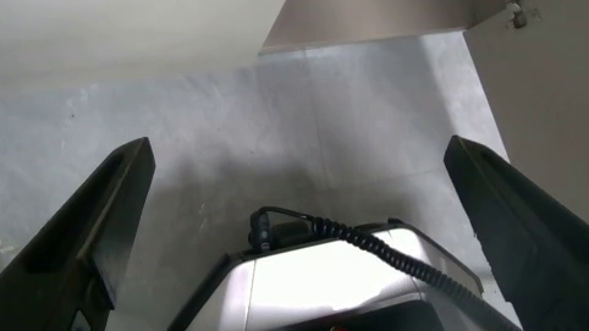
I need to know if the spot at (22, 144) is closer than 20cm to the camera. No
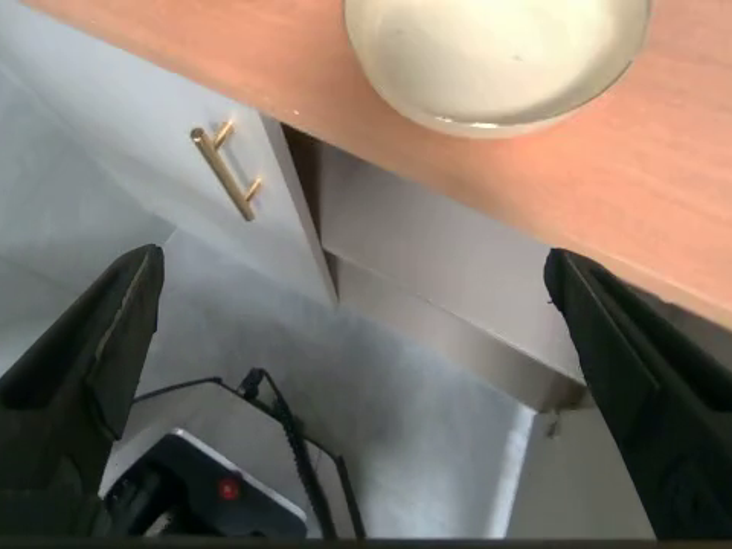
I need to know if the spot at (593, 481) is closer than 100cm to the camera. Yes
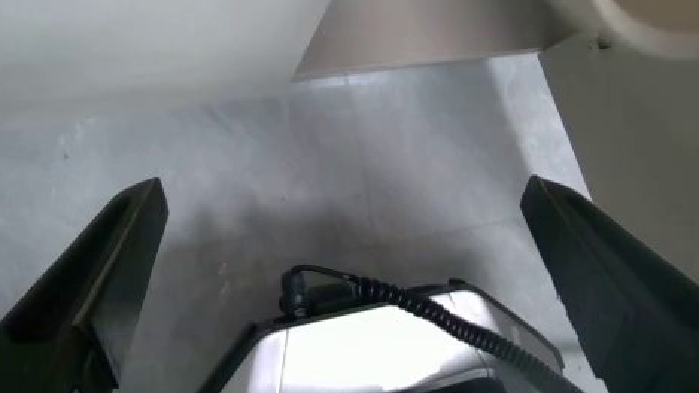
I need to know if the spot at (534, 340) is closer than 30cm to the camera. No
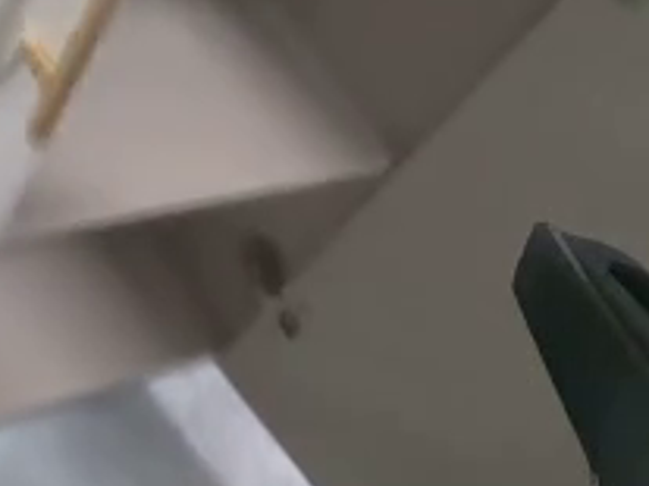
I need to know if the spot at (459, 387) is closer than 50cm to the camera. No
